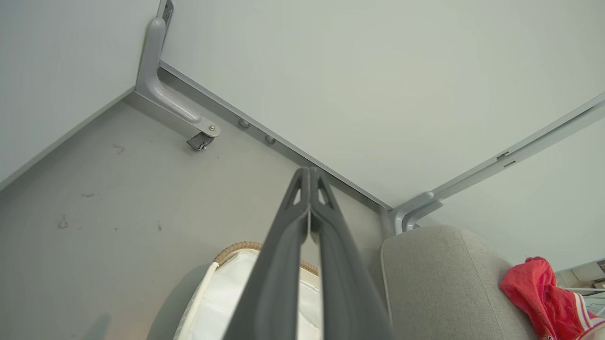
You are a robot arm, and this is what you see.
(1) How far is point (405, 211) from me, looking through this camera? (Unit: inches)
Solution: 35.6 inches
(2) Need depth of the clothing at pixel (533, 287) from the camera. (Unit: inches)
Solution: 16.4 inches
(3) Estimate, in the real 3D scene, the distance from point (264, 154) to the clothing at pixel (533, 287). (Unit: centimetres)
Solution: 72.8 centimetres
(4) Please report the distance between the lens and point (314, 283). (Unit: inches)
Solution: 18.0 inches
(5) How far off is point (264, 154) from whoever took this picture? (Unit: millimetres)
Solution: 773 millimetres
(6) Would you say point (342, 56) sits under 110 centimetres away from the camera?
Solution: yes
